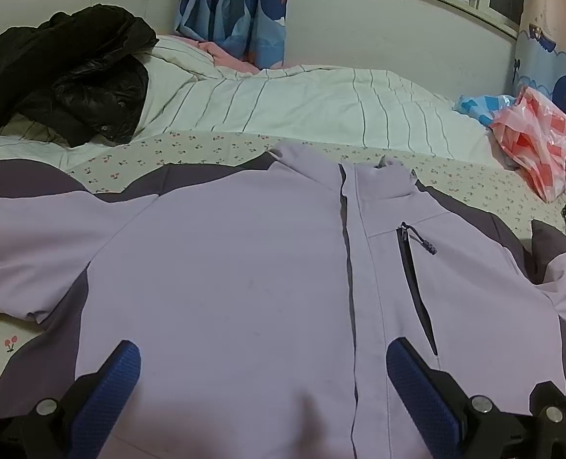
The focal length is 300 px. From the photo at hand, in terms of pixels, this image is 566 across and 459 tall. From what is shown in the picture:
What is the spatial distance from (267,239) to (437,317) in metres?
0.161

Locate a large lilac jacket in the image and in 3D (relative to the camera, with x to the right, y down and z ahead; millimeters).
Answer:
(242, 283), at (-30, 40, 219)

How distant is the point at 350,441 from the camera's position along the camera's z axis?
0.141m

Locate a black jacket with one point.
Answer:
(52, 73)

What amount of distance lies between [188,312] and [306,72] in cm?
77.9

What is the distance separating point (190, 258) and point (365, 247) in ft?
0.492

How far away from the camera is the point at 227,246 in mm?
242

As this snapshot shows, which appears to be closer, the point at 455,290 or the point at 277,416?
the point at 277,416

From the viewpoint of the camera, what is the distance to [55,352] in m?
0.154

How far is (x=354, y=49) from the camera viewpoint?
847mm

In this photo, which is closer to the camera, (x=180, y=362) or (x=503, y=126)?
(x=180, y=362)

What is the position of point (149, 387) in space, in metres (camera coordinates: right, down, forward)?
(-0.082, 0.096, 0.154)

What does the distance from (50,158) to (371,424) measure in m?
0.543

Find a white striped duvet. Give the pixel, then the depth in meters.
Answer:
[310,98], 0.634 meters

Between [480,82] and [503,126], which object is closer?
[503,126]

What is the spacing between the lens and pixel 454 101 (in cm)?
88.8

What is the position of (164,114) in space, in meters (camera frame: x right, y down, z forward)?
(-0.237, -0.240, 0.554)

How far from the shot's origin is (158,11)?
79.4 centimetres

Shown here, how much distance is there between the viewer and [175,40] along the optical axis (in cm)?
66.1

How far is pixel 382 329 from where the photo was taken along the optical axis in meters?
0.205
